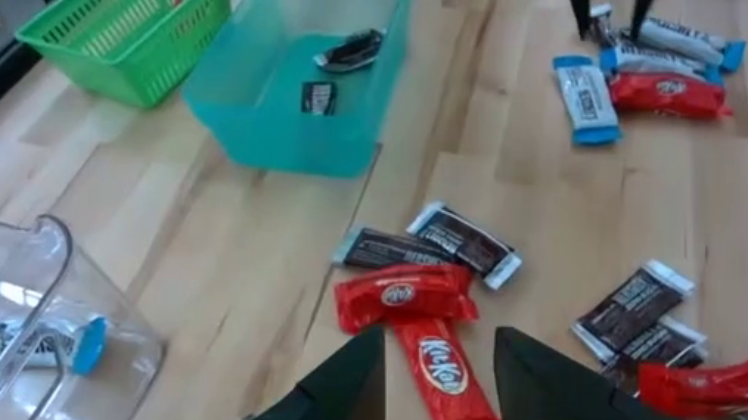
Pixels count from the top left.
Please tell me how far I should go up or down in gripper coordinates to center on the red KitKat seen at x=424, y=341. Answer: 0.076 m down
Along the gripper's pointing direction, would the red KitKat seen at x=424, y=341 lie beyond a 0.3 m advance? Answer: No
